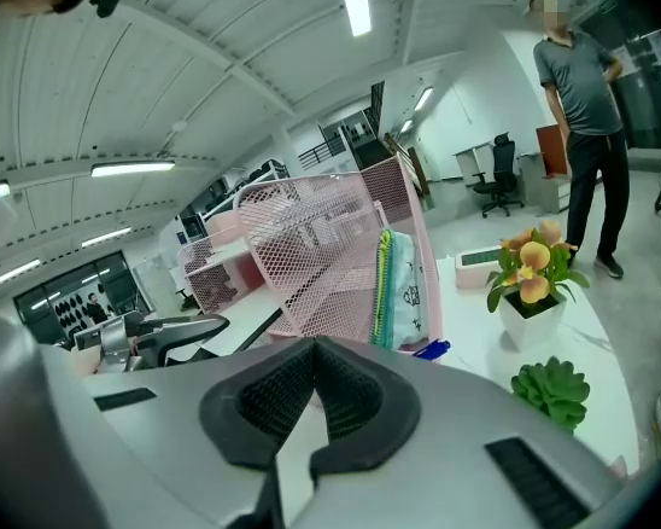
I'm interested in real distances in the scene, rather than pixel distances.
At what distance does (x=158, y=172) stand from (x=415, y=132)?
20.749 ft

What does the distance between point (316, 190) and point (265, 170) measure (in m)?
3.050

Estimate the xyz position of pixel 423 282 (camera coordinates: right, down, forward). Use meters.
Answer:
(0.121, 0.024, 0.225)

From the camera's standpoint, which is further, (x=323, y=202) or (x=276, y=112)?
(x=276, y=112)

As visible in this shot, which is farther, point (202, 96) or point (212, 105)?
point (212, 105)

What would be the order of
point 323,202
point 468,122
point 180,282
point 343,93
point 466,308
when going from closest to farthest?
point 323,202
point 466,308
point 343,93
point 468,122
point 180,282

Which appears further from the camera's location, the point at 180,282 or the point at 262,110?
the point at 180,282

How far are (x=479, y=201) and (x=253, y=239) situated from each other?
3854 millimetres

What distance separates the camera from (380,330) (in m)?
0.192

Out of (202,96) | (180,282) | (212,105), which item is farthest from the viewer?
(180,282)

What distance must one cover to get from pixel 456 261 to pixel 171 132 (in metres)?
2.898

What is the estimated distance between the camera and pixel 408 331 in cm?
20.1

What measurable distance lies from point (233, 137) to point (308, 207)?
3.743 m

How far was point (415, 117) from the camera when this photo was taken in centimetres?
387.9

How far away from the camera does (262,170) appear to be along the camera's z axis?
106.69 inches

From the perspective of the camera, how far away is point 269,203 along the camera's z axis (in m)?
0.146

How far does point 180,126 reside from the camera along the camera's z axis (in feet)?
4.448

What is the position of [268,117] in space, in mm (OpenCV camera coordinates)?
(-1081, -2583, 2519)

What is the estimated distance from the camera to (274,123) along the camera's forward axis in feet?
8.526

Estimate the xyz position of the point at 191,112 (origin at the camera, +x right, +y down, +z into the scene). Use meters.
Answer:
(-1.789, -1.921, 1.494)

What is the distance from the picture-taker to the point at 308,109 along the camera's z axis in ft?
7.993

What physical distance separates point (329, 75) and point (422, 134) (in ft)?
11.559

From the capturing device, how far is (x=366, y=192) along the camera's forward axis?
35.2cm
